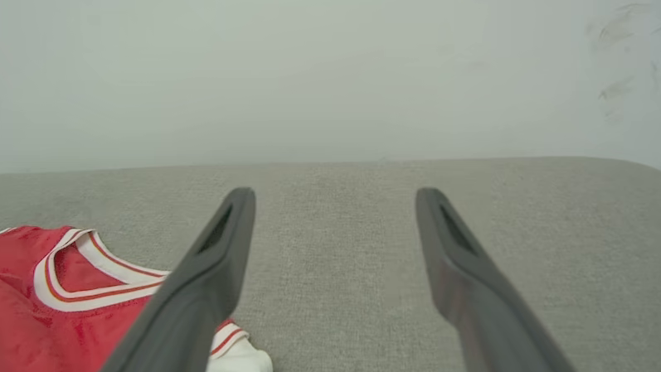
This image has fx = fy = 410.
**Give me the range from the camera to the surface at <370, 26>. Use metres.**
0.593 m, roughly.

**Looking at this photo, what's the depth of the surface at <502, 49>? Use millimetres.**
That's 592 mm.

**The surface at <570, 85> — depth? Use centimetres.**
Maybe 61.0 cm.

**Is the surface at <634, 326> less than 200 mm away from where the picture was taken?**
no

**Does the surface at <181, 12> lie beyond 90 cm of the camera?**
no

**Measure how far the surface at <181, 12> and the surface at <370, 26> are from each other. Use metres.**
Somewhere around 0.287 m.

